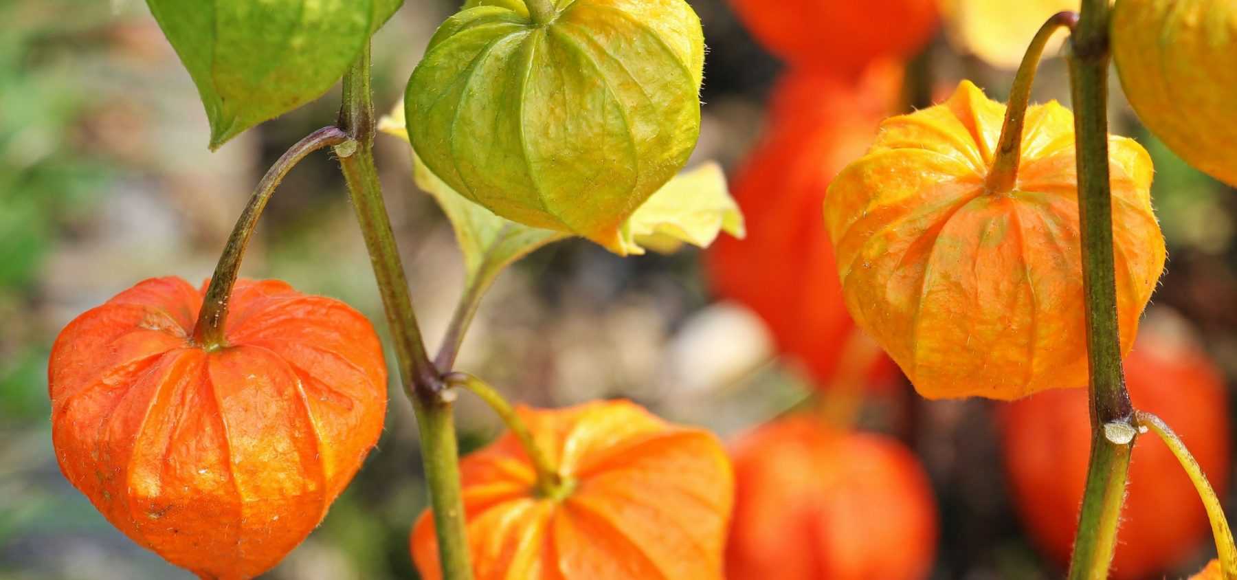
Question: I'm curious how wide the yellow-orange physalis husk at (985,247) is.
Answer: It's about 46 millimetres across.

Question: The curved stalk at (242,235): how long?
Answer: It's about 35 millimetres long.

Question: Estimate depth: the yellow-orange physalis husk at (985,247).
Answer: Somewhere near 286 millimetres.

